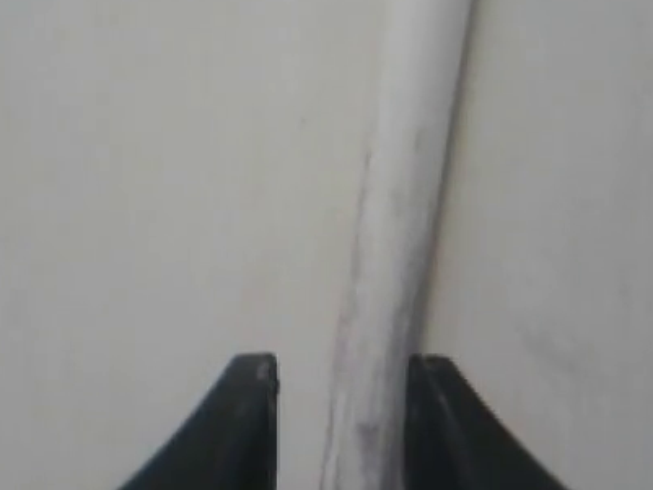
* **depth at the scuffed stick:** 14.6 cm
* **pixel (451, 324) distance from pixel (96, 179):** 8.4 cm
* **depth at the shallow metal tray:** no shallow metal tray in view
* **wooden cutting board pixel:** no wooden cutting board in view
